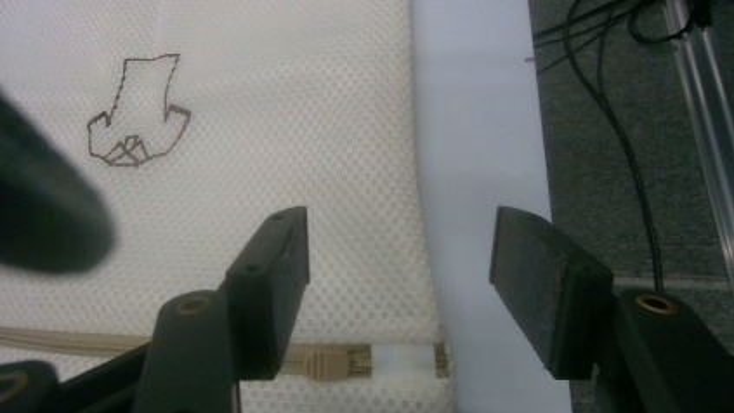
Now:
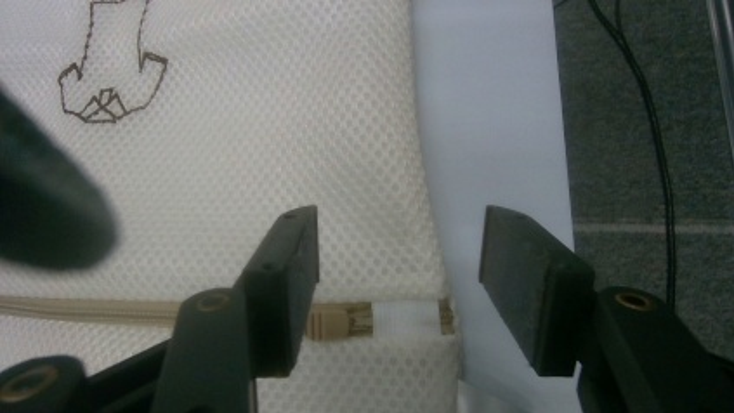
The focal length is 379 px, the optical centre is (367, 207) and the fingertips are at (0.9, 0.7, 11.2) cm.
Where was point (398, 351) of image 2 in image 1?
[395, 393]
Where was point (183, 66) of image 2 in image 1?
[204, 119]
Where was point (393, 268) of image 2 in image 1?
[392, 312]
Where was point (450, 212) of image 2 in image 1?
[447, 261]
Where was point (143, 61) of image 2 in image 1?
[168, 112]
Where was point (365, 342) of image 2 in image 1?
[364, 383]
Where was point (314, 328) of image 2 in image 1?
[316, 368]
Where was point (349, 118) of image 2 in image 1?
[356, 173]
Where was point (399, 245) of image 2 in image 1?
[399, 291]
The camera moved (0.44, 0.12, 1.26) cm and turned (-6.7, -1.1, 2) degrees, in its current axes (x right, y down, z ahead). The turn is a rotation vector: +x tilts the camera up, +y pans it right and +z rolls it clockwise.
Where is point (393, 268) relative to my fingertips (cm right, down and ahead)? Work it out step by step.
Same point in image 1: (392, 312)
Lens distortion: small
With the camera's turn undone = (392, 312) rotated by (6.7, 1.1, -2) degrees = (401, 265)
Disparity in x = 401 - 393 = 8 px, too small to triangulate
Depth by eye: about 13.8 cm
Right of the camera = (x - centre x) * depth / focal length = (393 - 367) * 13.8 / 379 = 0.9 cm
Down from the camera = (y - centre y) * depth / focal length = (268 - 207) * 13.8 / 379 = 2.2 cm
From the fingertips = (right, down, depth) - fingertips = (0.9, 2.2, 13.8) - (0.9, 0.7, 11.2) = (0.0, 1.5, 2.6) cm
Between the fingers? no
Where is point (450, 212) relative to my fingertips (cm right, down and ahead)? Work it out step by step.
Same point in image 1: (447, 261)
Lens distortion: small
With the camera's turn undone = (447, 261) rotated by (6.7, 1.1, -2) degrees = (455, 214)
Disparity in x = 455 - 450 = 5 px, too small to triangulate
Depth by eye: about 14.1 cm
Right of the camera = (x - centre x) * depth / focal length = (450 - 367) * 14.1 / 379 = 3.1 cm
Down from the camera = (y - centre y) * depth / focal length = (212 - 207) * 14.1 / 379 = 0.2 cm
From the fingertips = (right, down, depth) - fingertips = (3.1, 0.2, 14.1) - (0.9, 0.7, 11.2) = (2.2, -0.5, 2.9) cm
Between the fingers? no
